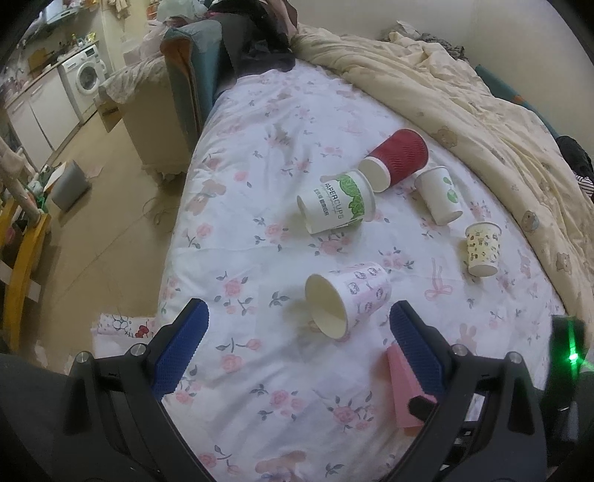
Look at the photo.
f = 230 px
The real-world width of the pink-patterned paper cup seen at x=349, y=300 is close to 5.4 cm.
